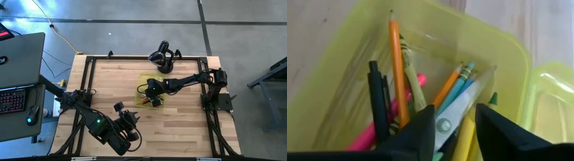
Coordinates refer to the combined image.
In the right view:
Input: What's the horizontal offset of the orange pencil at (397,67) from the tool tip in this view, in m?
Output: Left: 0.039m.
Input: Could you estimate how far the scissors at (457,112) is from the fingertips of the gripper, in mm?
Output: Around 34mm.
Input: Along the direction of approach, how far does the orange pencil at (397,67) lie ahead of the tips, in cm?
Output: Around 3.1cm.
